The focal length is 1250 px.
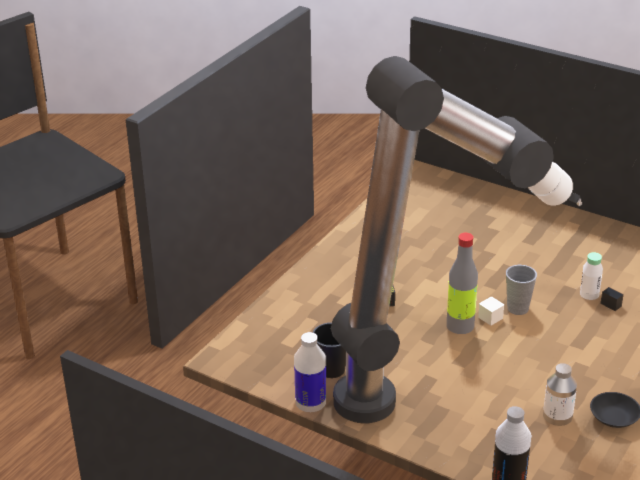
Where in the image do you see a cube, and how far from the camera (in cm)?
(491, 311), 266.1 cm

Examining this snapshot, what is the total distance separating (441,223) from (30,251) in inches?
66.64

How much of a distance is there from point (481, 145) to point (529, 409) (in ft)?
1.932

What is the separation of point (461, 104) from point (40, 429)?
1802 mm

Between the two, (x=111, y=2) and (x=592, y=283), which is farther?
(x=111, y=2)

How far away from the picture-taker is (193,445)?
214.2cm

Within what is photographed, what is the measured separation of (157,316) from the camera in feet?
11.956

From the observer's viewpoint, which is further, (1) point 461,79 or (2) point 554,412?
(1) point 461,79

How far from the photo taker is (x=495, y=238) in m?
2.954

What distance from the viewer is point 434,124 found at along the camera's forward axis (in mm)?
2136

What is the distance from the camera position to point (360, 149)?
4668mm

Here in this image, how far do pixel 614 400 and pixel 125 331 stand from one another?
176.8 cm

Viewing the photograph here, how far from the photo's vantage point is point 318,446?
11.044 ft

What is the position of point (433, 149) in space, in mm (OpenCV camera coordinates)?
(292, -232, 3207)

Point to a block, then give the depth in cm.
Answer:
(612, 299), 270.9 cm

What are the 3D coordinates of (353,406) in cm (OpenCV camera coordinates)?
(6.5, 32.3, 242.4)

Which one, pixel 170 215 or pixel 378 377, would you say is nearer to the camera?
pixel 378 377

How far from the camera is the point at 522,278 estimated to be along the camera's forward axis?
271.5 centimetres

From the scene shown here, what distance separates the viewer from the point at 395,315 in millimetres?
2715
